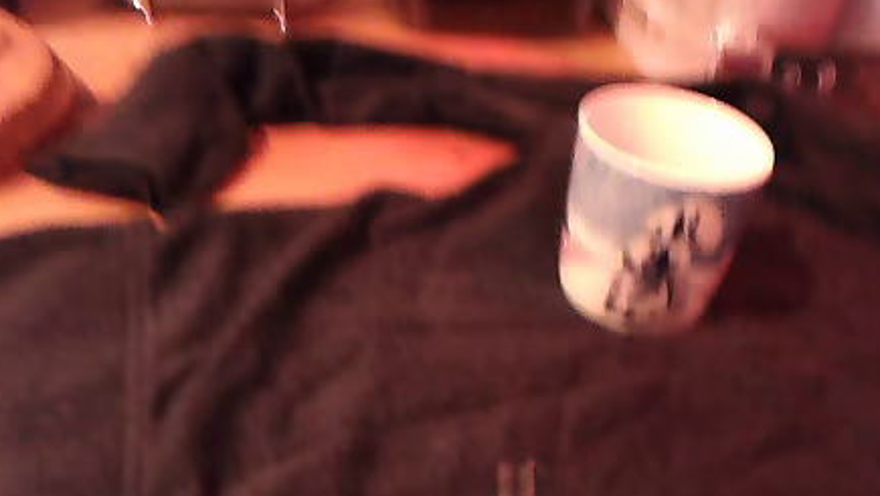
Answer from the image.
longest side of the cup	11.2 centimeters
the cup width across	7.3 centimeters
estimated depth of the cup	36.4 centimeters
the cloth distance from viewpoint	33.3 centimeters
